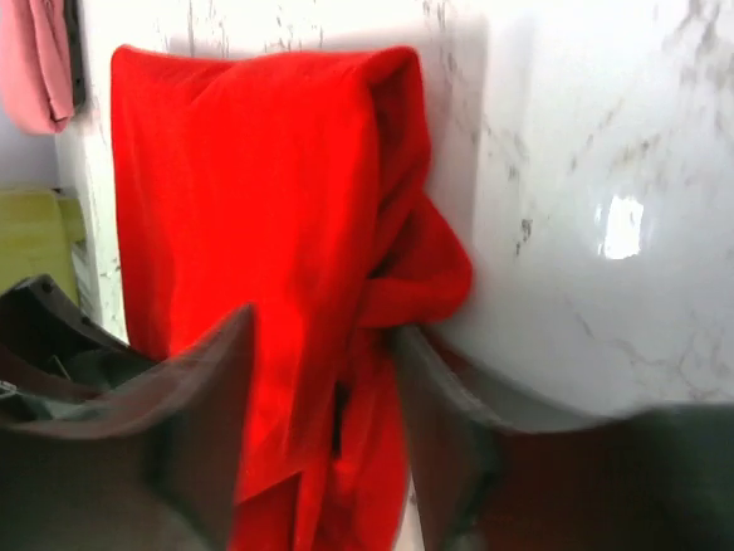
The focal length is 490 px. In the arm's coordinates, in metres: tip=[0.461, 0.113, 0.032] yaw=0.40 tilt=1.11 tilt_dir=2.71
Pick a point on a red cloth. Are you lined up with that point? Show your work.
Red cloth: pixel (272, 172)
Going straight down, the gripper lands at: (323, 319)
Offset right in the picture ≈ -0.017 m
Offset up in the picture ≈ 0.044 m
Picture right, in the arm's axes = (cos(yaw), sin(yaw)) = (cos(0.40), sin(0.40)) = (0.921, 0.389)
Picture up, in the arm's axes = (-sin(yaw), cos(yaw)) = (-0.389, 0.921)
Move = offset right × picture right + offset up × picture up = -0.017 × (0.921, 0.389) + 0.044 × (-0.389, 0.921) = (-0.033, 0.034) m
Target = tip + move = (0.461, 0.113) + (-0.033, 0.034) = (0.428, 0.147) m
Length of the move = √((-0.033)² + 0.034²) = 0.047 m
Lined up (within 0.02 m)? 0.047 ≥ 0.02, so no
